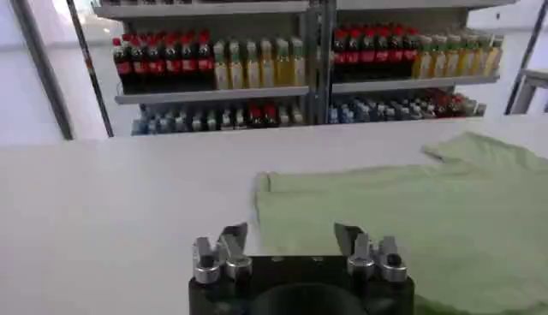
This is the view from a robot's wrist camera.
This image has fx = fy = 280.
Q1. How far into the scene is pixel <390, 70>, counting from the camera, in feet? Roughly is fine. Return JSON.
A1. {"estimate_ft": 5}

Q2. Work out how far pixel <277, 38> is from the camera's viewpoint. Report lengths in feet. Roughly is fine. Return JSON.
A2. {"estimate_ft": 4}

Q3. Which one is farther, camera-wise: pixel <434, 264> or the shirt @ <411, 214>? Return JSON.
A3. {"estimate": "shirt @ <411, 214>"}

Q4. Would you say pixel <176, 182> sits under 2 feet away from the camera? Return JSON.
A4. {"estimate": true}

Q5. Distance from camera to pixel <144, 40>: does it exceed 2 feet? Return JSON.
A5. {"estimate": true}

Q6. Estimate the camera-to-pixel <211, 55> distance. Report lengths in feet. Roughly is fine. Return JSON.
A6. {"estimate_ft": 4}

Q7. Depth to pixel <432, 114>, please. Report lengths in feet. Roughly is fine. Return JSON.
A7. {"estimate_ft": 5}

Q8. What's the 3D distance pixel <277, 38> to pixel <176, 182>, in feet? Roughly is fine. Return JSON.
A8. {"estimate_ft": 4}

